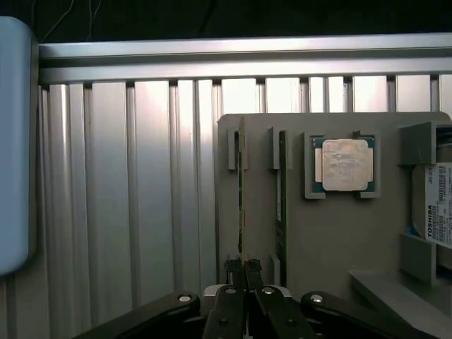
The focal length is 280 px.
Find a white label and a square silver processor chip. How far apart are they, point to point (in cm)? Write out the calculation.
White label: at (438, 174), depth ≈ 20.7 cm
Square silver processor chip: at (347, 158), depth ≈ 23.1 cm
Gap in the image plane ≈ 6.0 cm
Depth gap = 23.1 − 20.7 = 2.4 cm
Straight-line distance = √(gap in the image plane² + depth gap²) = √(6.0² + 2.4²) = 6.5 cm
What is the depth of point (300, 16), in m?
1.06
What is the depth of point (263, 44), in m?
0.25
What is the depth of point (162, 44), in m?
0.25
